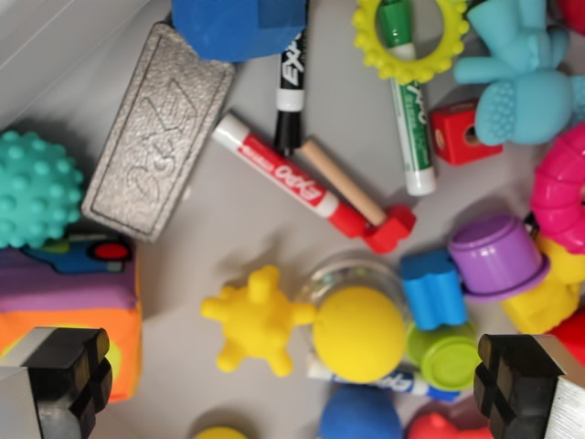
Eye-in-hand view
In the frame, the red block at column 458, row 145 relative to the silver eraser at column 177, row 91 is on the right.
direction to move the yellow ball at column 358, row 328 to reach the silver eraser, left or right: left
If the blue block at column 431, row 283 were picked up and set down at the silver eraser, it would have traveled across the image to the left.
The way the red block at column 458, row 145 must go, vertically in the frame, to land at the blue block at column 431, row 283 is down.
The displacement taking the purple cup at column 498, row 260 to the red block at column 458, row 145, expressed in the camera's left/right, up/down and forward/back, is 2.7 cm to the left, 7.0 cm up and 0.7 cm back.
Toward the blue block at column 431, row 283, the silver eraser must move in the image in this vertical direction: down.
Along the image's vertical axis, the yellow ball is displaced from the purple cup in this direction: down.
